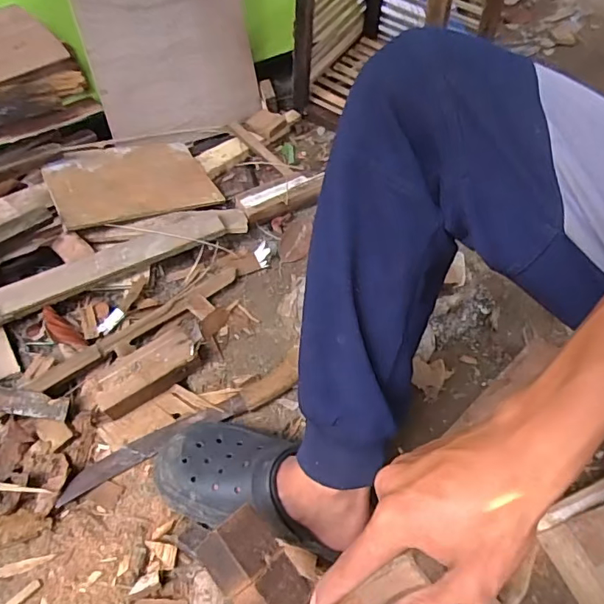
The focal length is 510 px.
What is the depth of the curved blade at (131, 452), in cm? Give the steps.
Opposite edges: (57, 500), (222, 411)
Real size: about 23.9 cm
Size in the image = sqrt((222 - 57)^2 + (500 - 411)^2) = 187 px
Distance = focal length * real size / size in the image = 510 * 23.9 / 187 = 65.2 cm
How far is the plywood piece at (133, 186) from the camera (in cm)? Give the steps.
Opposite edges: (51, 198), (204, 170)
Real size: about 27.0 cm
Size in the image = sqrt((204 - 51)^2 + (198 - 170)^2) = 156 px
Distance = focal length * real size / size in the image = 510 * 27.0 / 156 = 88.3 cm
